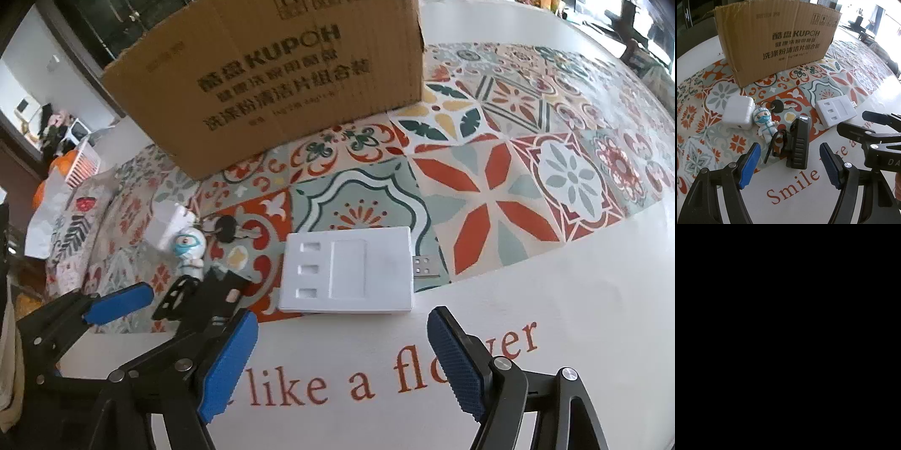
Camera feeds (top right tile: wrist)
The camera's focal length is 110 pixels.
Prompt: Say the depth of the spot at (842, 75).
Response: It's roughly 246 mm from the lens.

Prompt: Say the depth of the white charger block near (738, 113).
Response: It's roughly 133 mm from the lens.

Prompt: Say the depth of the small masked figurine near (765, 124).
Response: It's roughly 140 mm from the lens.

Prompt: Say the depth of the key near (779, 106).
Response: It's roughly 174 mm from the lens.

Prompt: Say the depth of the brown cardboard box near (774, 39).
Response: It's roughly 133 mm from the lens.

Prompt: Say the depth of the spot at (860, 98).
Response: It's roughly 218 mm from the lens.

